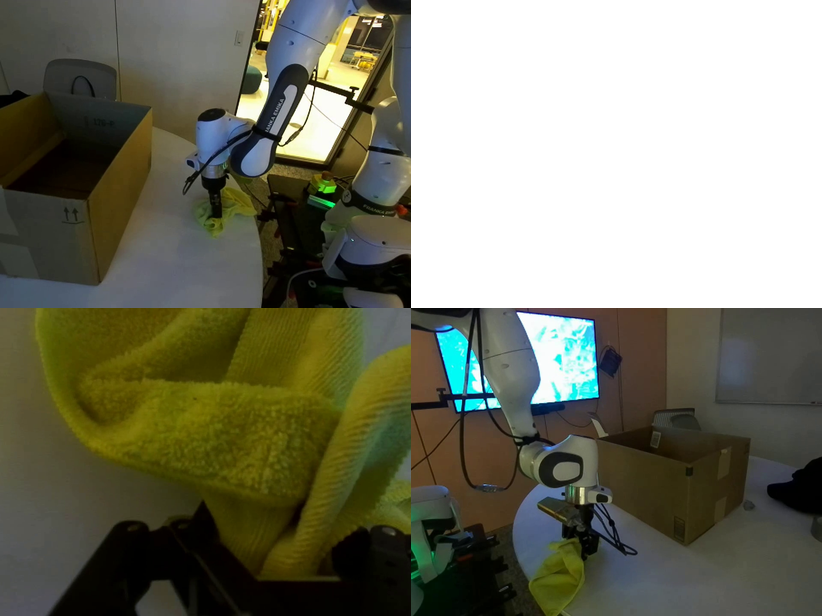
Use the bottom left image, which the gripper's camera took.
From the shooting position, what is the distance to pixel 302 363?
130 mm

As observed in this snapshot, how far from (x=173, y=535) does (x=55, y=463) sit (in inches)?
3.32

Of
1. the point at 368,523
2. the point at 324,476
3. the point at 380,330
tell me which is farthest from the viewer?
the point at 380,330

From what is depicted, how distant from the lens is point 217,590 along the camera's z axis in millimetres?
83

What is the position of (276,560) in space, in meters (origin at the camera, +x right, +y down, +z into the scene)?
(0.026, 0.036, 0.115)

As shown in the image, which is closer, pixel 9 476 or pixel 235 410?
pixel 235 410

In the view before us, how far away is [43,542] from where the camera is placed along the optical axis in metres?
0.168

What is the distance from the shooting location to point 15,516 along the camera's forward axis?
166 mm

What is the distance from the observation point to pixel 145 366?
13.9 cm

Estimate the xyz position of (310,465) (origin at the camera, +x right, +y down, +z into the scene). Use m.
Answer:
(0.036, 0.001, 0.110)

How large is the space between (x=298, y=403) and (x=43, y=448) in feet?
0.421

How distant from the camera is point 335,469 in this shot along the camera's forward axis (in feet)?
0.335

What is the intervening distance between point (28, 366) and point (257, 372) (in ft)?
0.372

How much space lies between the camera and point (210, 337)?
0.455 feet

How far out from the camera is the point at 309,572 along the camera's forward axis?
113 mm

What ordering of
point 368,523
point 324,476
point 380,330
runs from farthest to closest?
1. point 380,330
2. point 368,523
3. point 324,476

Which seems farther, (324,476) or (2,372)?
(2,372)

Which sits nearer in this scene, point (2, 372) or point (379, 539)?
point (379, 539)

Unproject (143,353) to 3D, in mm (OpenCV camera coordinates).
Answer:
(-28, -48, 139)

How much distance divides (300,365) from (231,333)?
0.034 metres

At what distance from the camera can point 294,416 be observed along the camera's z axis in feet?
0.351

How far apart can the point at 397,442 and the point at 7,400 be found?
0.174 meters

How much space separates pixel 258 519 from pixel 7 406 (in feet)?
0.452
